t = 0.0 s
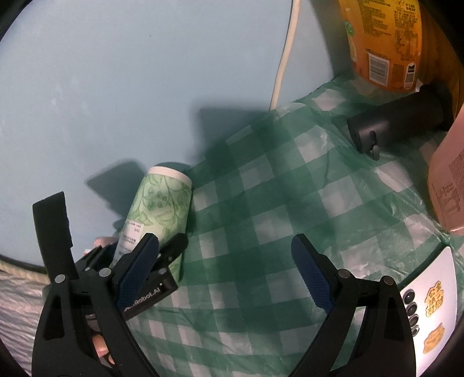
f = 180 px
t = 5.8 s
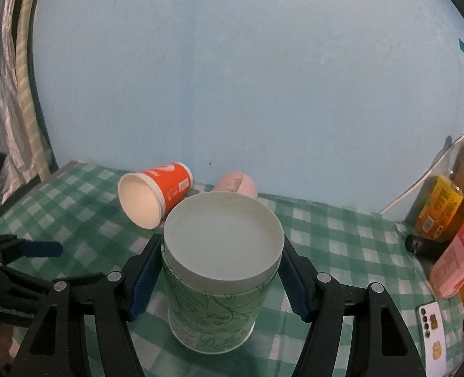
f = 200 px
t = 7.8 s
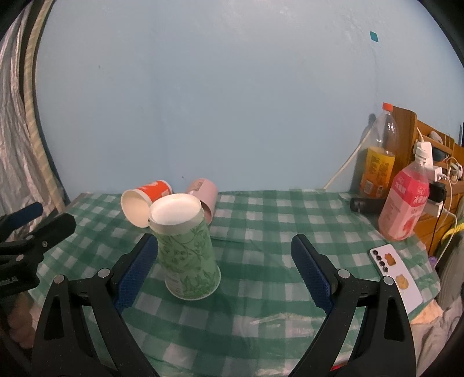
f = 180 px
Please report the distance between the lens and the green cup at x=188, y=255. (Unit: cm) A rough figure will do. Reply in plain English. In camera coordinates, the green cup at x=188, y=255 has a depth of 18 centimeters.
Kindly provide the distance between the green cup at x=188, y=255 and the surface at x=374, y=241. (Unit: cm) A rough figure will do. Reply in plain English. In the real scene, the green cup at x=188, y=255 and the surface at x=374, y=241 are separated by 36 centimeters, point to point.
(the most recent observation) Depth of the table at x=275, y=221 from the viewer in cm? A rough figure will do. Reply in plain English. Seen from the camera, the table at x=275, y=221 lies at a depth of 36 centimeters.
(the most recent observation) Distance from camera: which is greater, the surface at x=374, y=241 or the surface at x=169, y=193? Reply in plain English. As for the surface at x=374, y=241 and the surface at x=169, y=193, the farther away is the surface at x=169, y=193.
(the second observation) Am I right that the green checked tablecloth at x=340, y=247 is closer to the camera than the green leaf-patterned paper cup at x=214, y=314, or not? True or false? false
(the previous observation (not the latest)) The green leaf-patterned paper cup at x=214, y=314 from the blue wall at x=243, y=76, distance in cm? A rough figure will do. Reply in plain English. The green leaf-patterned paper cup at x=214, y=314 and the blue wall at x=243, y=76 sit about 31 centimeters from each other.
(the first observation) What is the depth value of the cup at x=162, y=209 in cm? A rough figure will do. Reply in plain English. The depth of the cup at x=162, y=209 is 18 centimeters.
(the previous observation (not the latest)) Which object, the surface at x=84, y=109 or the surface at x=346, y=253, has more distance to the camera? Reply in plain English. Comparing how far the surface at x=84, y=109 and the surface at x=346, y=253 are from the camera, the farther is the surface at x=84, y=109.
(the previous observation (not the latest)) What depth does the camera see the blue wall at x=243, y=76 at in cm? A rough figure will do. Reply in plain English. The blue wall at x=243, y=76 appears at a camera distance of 28 centimeters.
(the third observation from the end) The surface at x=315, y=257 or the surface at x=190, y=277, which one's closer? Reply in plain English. Of the surface at x=190, y=277 and the surface at x=315, y=257, the lower depth value goes to the surface at x=315, y=257.
